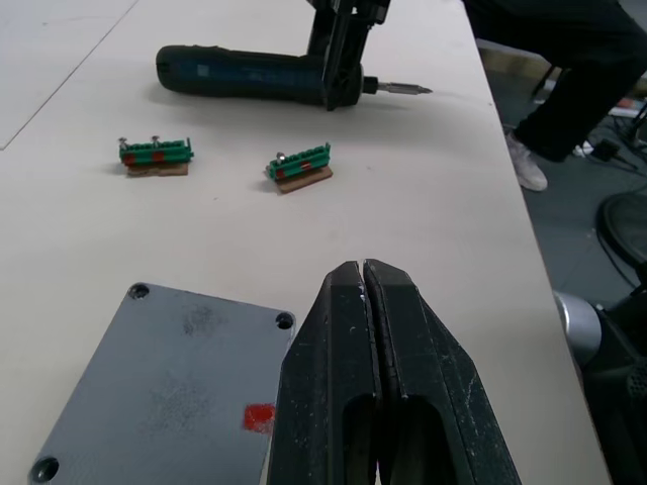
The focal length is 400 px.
Distance between the lid at x=163, y=393 and the spot at x=58, y=96 please
(in inches)
Answer: 12.0
Please report the distance between the lens and the spot at x=490, y=178. (in inches)
Answer: 13.1
How much farther off is the spot at x=595, y=470 than the lid at x=163, y=393? (in inches)
Answer: 2.1
How far back from the lens is the spot at x=614, y=333? (in inches)
Answer: 13.7
what depth is the spot at x=317, y=206 at
(in inches)
Answer: 11.3
How far is the spot at x=20, y=117 from the spot at x=614, y=333? (in inches)
Answer: 20.7
